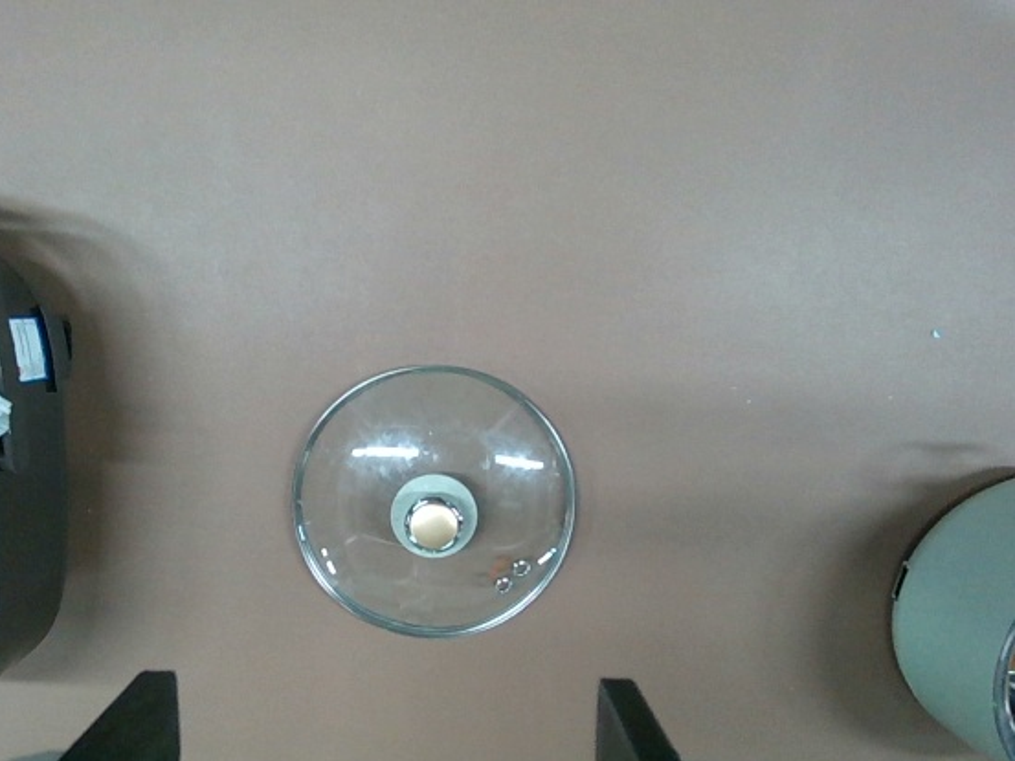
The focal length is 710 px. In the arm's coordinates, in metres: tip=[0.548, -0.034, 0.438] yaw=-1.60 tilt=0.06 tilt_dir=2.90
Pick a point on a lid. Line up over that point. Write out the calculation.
Lid: at (434, 485)
Going straight down, the gripper lands at: (428, 444)
Gap right in the image ≈ 0.004 m
Gap up in the image ≈ -0.029 m
Image right, in the arm's axes = (cos(yaw), sin(yaw)) = (cos(-1.60), sin(-1.60)) = (-0.029, -1.000)
Image up, in the arm's axes = (-sin(yaw), cos(yaw)) = (1.000, -0.029)
Move = gap right × image right + gap up × image up = 0.004 × (-0.029, -1.000) + (-0.029) × (1.000, -0.029) = (-0.029, -0.003) m
New position = tip + move = (0.548, -0.034) + (-0.029, -0.003) = (0.519, -0.037) m
Length of the move = √((-0.029)² + (-0.003)²) = 0.029 m
Lined up before the move (within 0.02 m)? 0.029 ≥ 0.02, so no
